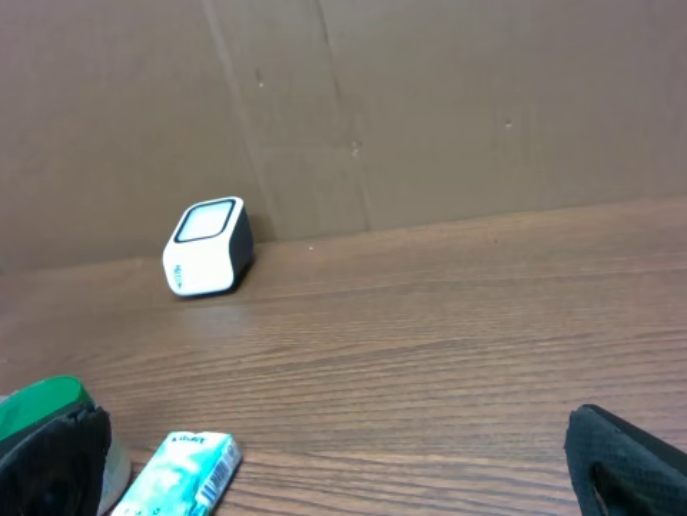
Question: to point at the small teal pack located at (183,479) how must the gripper move in left right and up down
(in cm)
Answer: 10.5 left, 18.1 down

Question: Is the small teal pack located at (183,479) still farther away than 8 cm along the line the tool tip is pointing?
Answer: Yes.

